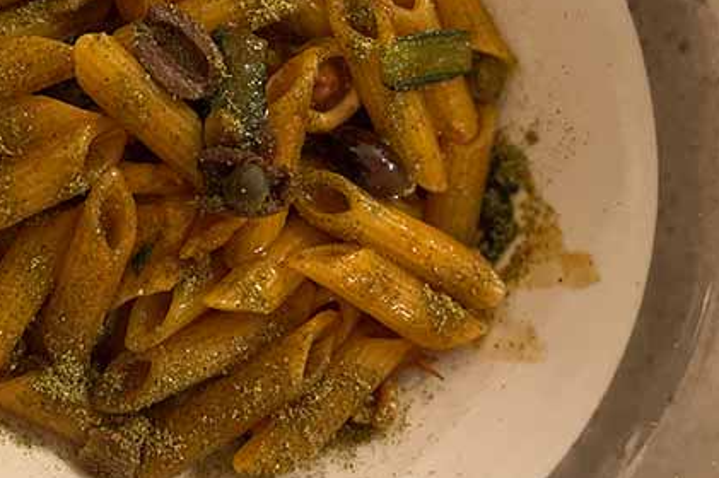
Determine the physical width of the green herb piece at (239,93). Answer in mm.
10 millimetres

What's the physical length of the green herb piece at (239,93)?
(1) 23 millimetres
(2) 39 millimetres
1

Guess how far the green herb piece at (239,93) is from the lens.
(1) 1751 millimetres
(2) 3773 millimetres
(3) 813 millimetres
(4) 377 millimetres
4

